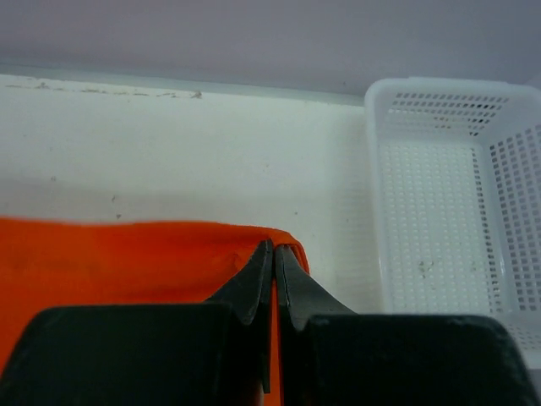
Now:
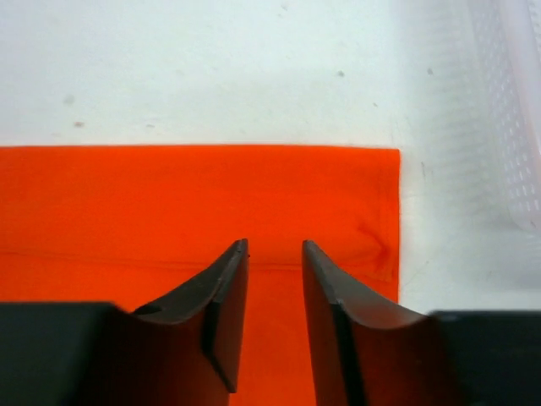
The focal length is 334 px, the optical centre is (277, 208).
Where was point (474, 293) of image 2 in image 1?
hidden
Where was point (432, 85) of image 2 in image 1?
[347, 229]
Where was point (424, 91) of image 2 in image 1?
[343, 232]
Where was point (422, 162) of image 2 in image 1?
[336, 275]
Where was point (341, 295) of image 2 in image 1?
on the gripper
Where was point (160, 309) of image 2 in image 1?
on the gripper
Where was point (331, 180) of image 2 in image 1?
hidden
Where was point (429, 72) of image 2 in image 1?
[347, 221]
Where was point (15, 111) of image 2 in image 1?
[73, 197]
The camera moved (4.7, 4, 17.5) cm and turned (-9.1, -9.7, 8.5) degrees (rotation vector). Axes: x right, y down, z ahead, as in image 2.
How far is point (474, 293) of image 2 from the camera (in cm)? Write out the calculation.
Match in image 1: hidden, so can't triangulate
Depth by eye ≈ 26.3 cm
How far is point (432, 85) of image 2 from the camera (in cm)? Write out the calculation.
Match in image 1: (347, 229)
Lens distortion: small
With the camera's turn undone = (347, 229) rotated by (9.1, 9.7, -8.5) degrees = (408, 160)
Shift in y = 160 − 85 = 75 px
Pixels from centre = 160 − 208 = -48 px
Depth = (focal length × move down − pixels from centre × move ahead) / shift = (334 × 4 − (-48) × 17.5) / 75 = (1336 − (-840)) / 75 = 2176 / 75 = 29.0 cm
